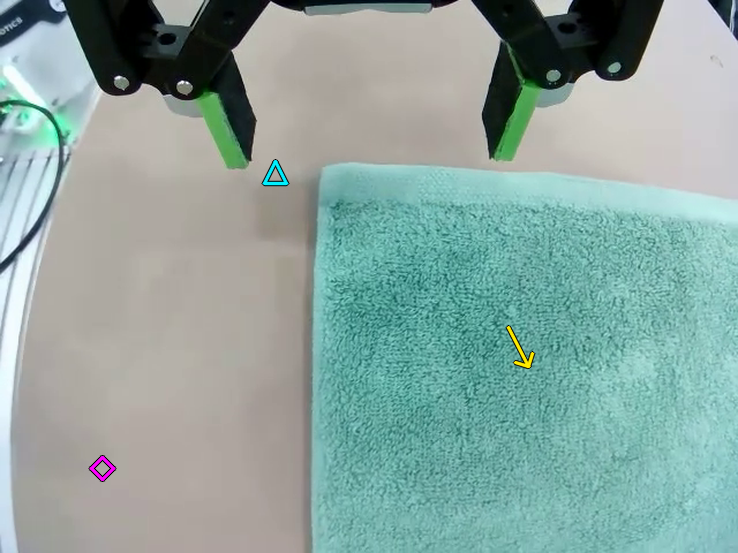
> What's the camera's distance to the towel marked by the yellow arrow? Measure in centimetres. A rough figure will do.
16 centimetres.
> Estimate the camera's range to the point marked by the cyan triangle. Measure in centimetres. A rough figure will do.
18 centimetres.
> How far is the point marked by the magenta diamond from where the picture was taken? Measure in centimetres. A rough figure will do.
13 centimetres.
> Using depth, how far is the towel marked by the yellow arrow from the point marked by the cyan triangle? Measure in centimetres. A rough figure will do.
14 centimetres.
